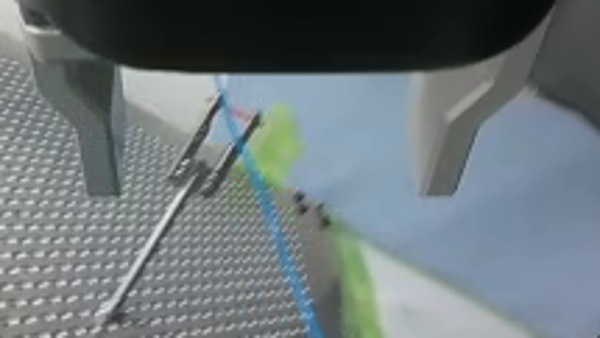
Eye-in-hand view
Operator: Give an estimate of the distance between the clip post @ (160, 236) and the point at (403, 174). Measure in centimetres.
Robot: ~73.8 cm
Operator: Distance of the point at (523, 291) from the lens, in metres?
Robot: Roughly 1.148 m from the viewpoint.
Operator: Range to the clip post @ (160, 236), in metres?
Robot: The camera is 0.525 m from the clip post @ (160, 236).
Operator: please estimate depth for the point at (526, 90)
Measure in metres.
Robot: Maybe 1.469 m.
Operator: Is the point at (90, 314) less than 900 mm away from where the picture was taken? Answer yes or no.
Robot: yes
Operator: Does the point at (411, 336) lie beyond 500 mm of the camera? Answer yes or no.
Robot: yes
